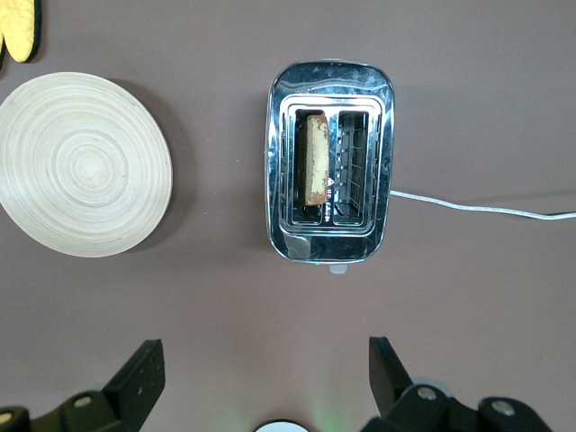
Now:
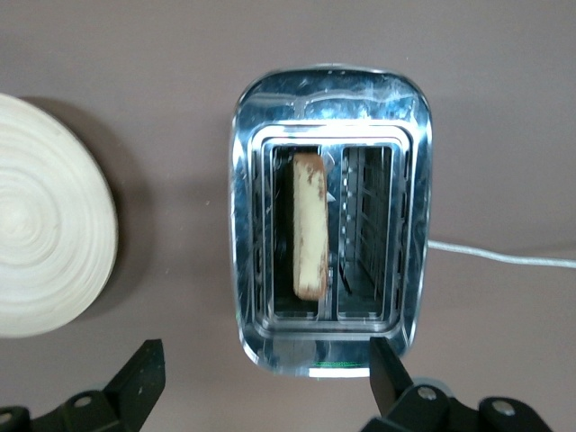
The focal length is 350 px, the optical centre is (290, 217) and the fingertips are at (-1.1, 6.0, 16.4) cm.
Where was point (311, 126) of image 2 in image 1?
[319, 97]
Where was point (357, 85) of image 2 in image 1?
[348, 72]
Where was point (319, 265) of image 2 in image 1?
[324, 177]
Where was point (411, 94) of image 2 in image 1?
[381, 79]
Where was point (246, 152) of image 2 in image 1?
[278, 112]
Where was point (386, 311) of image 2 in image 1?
[365, 220]
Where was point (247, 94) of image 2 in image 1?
[280, 76]
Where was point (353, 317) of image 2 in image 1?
[343, 224]
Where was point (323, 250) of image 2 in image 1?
[326, 168]
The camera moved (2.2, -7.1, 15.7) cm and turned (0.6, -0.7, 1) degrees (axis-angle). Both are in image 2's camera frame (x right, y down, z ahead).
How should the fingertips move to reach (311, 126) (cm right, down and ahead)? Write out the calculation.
Same point in image 1: (319, 97)
Lens distortion: small
Corrected for the turn = (319, 97) rotated by (-0.6, 0.7, -1) degrees = (321, 100)
Disparity in y = 100 − 126 = -26 px
Pixels from centre = 100 − 217 = -117 px
Depth = (focal length × move down − pixels from centre × move ahead) ÷ disparity = (350 × (-7.1) − (-117) × 15.7) ÷ (-26) = (-2485 − (-1836.9)) ÷ (-26) = -648.1 ÷ (-26) = 24.9 cm
Right of the camera = (x − centre x) × depth ÷ focal length = (311 − 290) × 24.9 ÷ 350 = 1.5 cm
Down from the camera = (y − centre y) × depth ÷ focal length = (126 − 217) × 24.9 ÷ 350 = -6.5 cm
From the fingertips = (right, down, depth) − fingertips = (1.5, -6.5, 24.9) − (-1.1, 6.0, 16.4) = (2.6, -12.5, 8.5) cm
Would closing now pinch that exact spot? no
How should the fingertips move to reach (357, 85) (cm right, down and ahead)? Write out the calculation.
Same point in image 1: (348, 72)
Lens distortion: small
Corrected for the turn = (348, 72) rotated by (-0.6, 0.7, -1) degrees = (350, 75)
Disparity in y = 75 − 85 = -10 px
Pixels from centre = 75 − 217 = -142 px
Depth = (focal length × move down − pixels from centre × move ahead) ÷ disparity = (350 × (-7.1) − (-142) × 15.7) ÷ (-10) = (-2485 − (-2229.4)) ÷ (-10) = -255.6 ÷ (-10) = 25.6 cm
Right of the camera = (x − centre x) × depth ÷ focal length = (357 − 290) × 25.6 ÷ 350 = 4.9 cm
Down from the camera = (y − centre y) × depth ÷ focal length = (85 − 217) × 25.6 ÷ 350 = -9.7 cm
From the fingertips = (right, down, depth) − fingertips = (4.9, -9.7, 25.6) − (-1.1, 6.0, 16.4) = (6.0, -15.7, 9.2) cm
Would closing now pinch that exact spot? no
